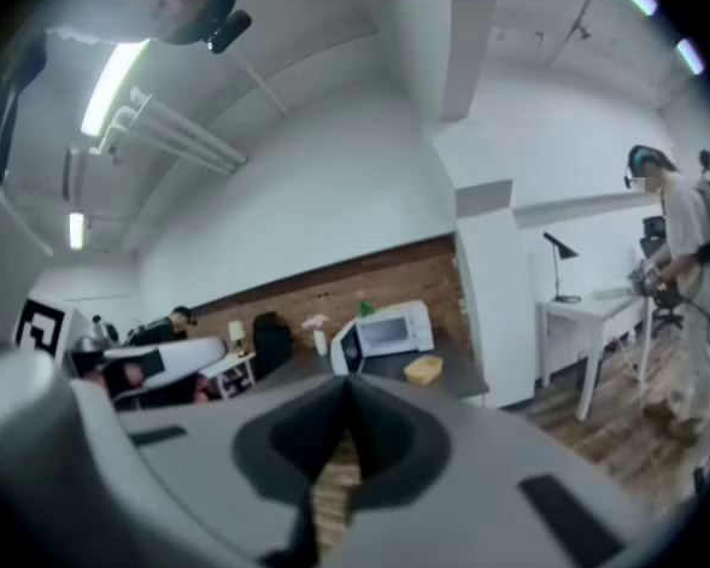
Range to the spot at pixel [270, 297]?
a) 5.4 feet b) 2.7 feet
a) 5.4 feet
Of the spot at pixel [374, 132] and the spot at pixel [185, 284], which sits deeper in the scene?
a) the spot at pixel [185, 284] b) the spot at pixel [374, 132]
a) the spot at pixel [185, 284]
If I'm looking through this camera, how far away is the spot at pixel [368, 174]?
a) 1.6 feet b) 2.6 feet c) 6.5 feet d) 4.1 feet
d) 4.1 feet
